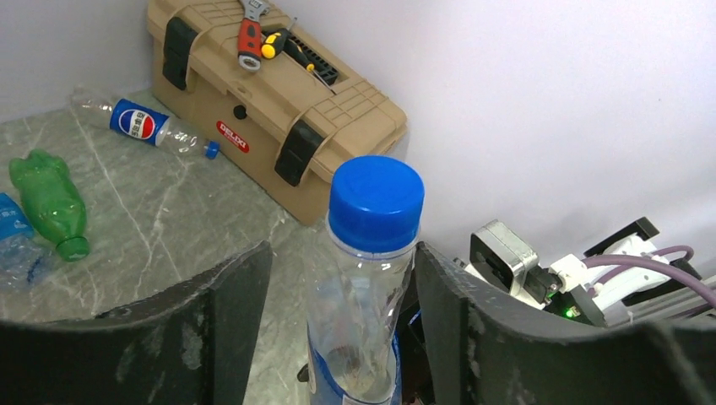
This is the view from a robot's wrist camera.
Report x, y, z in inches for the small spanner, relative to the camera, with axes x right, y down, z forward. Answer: (-6.6, -9.4, 21.6)
